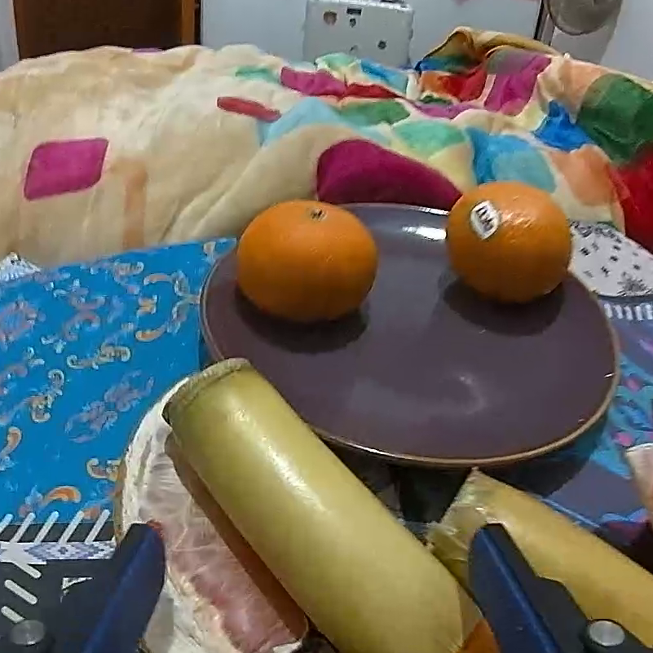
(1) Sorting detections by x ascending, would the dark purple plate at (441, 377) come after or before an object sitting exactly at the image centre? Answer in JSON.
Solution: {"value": "after"}
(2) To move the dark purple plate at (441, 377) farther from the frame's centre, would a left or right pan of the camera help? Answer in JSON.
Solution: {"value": "left"}
